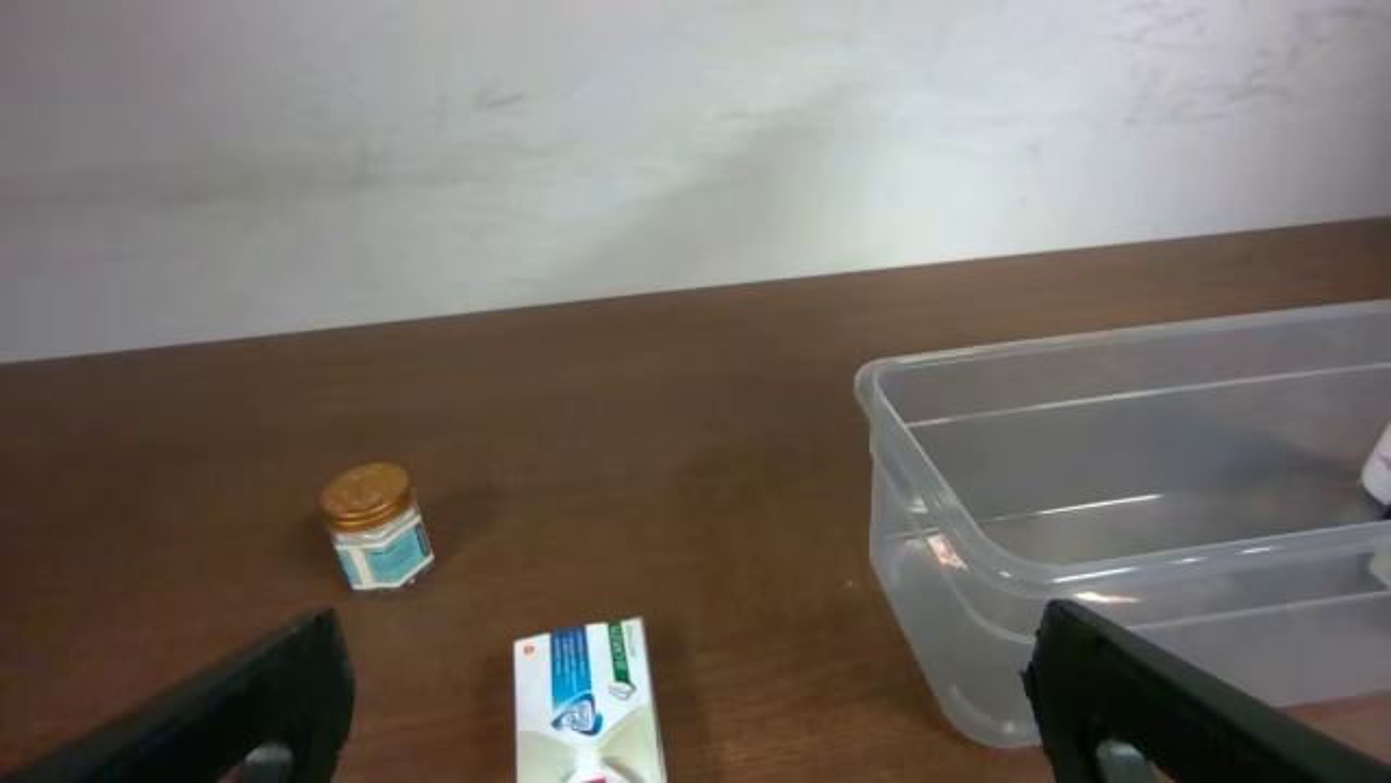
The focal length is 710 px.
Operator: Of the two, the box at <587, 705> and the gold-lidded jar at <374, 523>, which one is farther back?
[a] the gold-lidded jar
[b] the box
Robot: a
